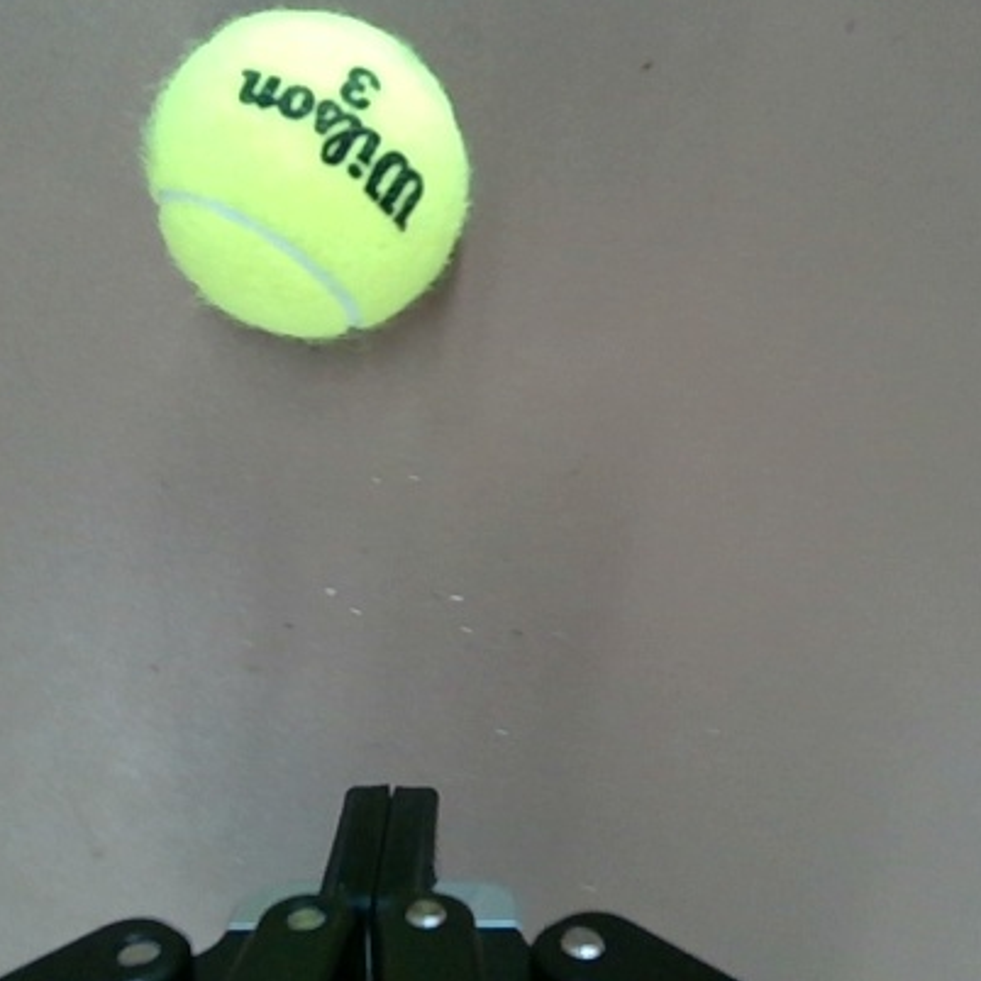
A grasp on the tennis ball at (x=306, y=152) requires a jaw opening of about 6.3 centimetres.
